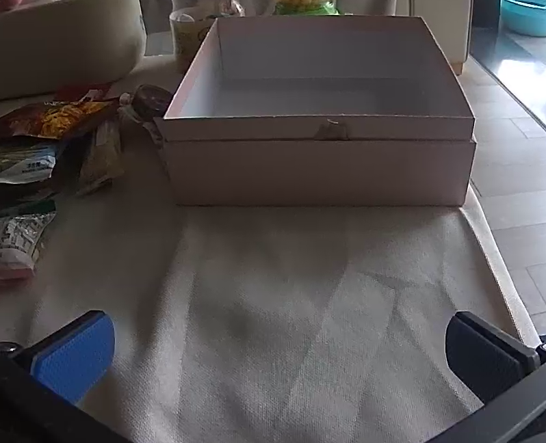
Question: Is it the case that point column 518, row 234 is closer to the camera than point column 390, row 256? Reply YES or NO.
Answer: NO

Question: Which of point column 399, row 156 or point column 499, row 171 is the shorter distance from the camera?
Answer: Point column 399, row 156 sits closer.

Question: How do point column 507, row 428 and point column 382, row 291 compare, which is closer to the camera?
Answer: Point column 507, row 428 is nearer.

